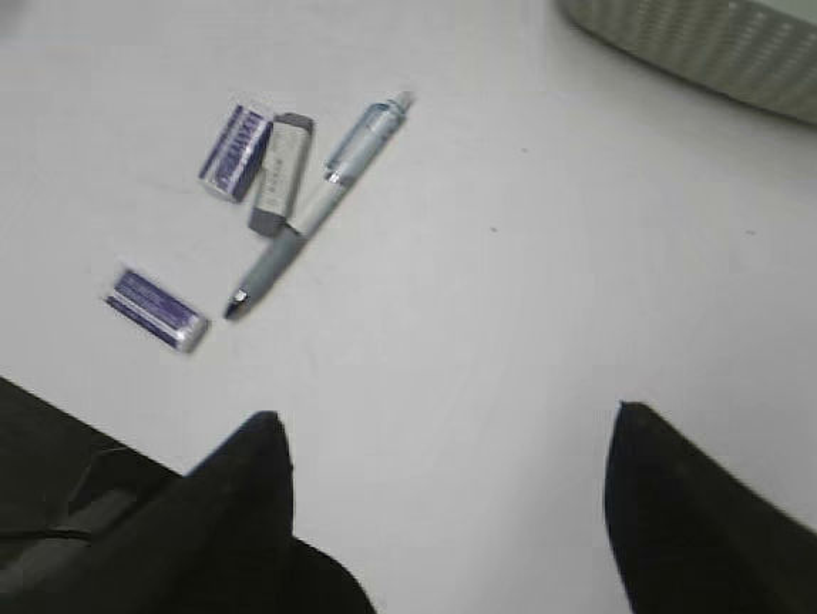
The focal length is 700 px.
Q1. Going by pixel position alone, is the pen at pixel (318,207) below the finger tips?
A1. no

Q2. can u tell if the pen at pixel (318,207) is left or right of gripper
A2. left

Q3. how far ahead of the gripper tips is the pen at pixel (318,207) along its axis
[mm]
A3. 231

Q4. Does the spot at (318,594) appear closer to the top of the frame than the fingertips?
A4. no

